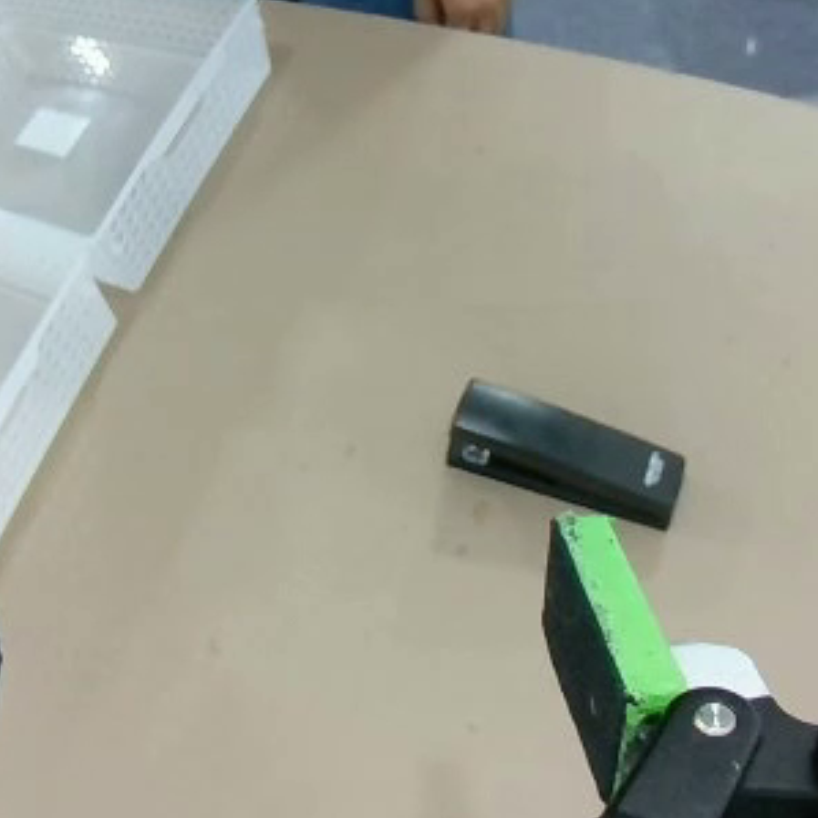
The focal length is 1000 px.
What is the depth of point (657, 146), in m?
0.581
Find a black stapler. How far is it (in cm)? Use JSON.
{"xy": [512, 436], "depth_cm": 45.7}
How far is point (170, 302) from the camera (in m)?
0.593
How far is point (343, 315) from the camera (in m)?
0.565
